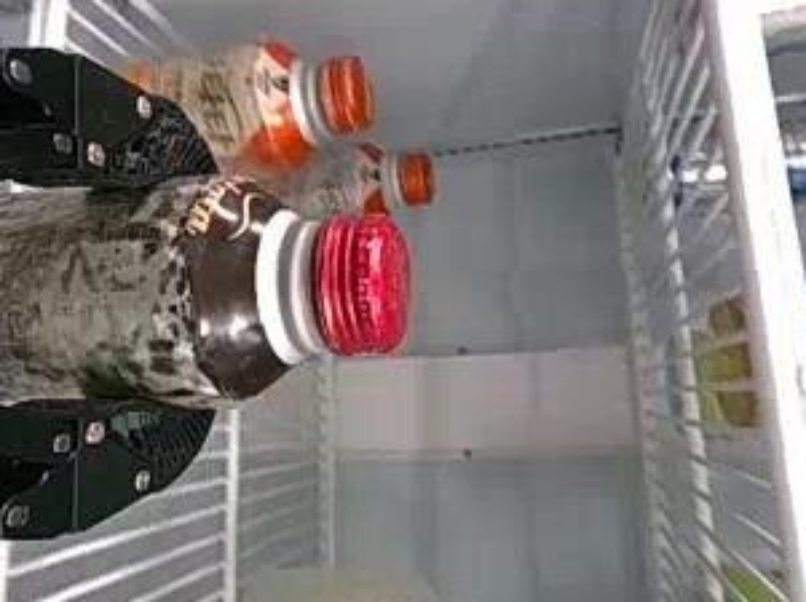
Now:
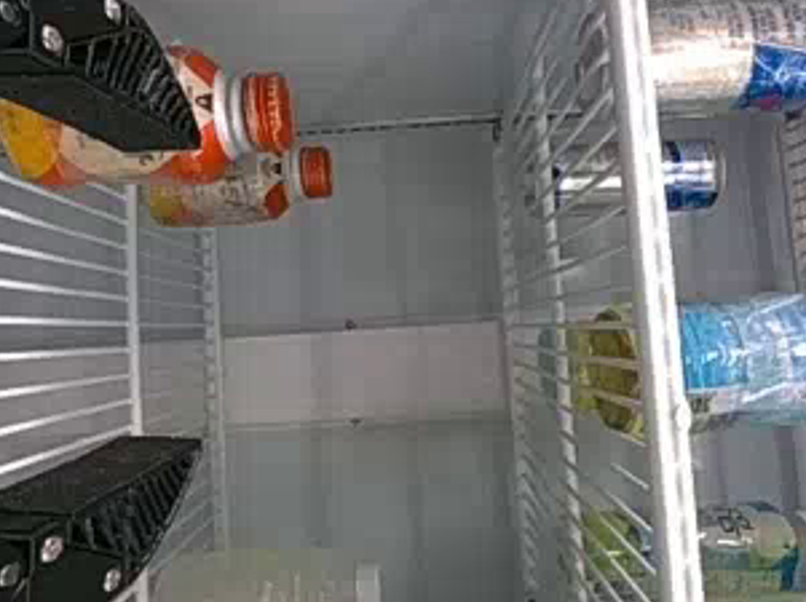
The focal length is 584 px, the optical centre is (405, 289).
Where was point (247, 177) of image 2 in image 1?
[344, 185]
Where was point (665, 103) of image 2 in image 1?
[788, 28]
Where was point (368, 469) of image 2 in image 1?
[480, 508]
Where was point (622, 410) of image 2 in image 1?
[744, 398]
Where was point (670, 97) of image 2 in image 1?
[795, 21]
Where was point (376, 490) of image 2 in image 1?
[488, 533]
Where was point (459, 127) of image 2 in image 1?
[576, 140]
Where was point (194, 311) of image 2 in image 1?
hidden
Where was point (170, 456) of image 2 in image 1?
hidden
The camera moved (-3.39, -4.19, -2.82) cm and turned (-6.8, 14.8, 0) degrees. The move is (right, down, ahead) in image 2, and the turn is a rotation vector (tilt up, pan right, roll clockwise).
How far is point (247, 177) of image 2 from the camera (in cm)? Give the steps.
Same point in image 1: (344, 185)
Lens distortion: small
With the camera's turn undone = (344, 185) rotated by (6.8, -14.8, 0) degrees = (179, 102)
Parallax in y = 102 - 177 = -75 px
Pixels from centre = 102 - 289 = -187 px
Depth = (focal length * move down - pixels from centre * move ahead) / parallax = (584 * (-4.19) - (-187) * (-2.82)) / (-75) = (-2446.96 - 527.34) / (-75) = -2974.3 / (-75) = 39.7 cm
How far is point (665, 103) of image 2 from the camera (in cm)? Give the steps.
Same point in image 1: (788, 28)
Lens distortion: small
With the camera's turn undone = (788, 28) rotated by (6.8, -14.8, 0) degrees = (615, -21)
Parallax in y = -21 - 103 = -124 px
Pixels from centre = -21 - 289 = -310 px
Depth = (focal length * move down - pixels from centre * move ahead) / parallax = (584 * (-4.19) - (-310) * (-2.82)) / (-124) = (-2446.96 - 874.2) / (-124) = -3321.16 / (-124) = 26.8 cm
